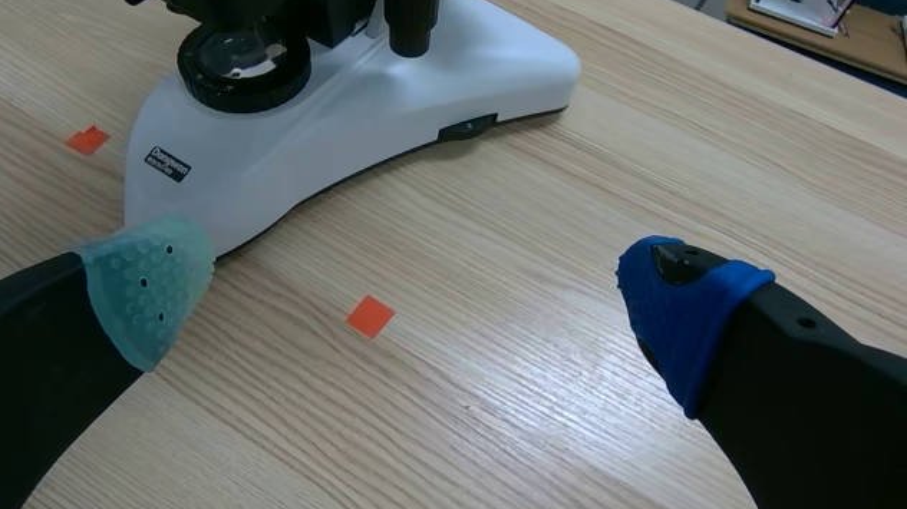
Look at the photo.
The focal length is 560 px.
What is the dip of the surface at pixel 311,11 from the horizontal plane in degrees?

83 deg

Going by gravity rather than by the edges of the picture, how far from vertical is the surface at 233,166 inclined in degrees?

61 deg

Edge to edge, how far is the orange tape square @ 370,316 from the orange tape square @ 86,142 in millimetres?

195 mm

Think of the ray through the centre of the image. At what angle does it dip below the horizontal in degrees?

59 deg

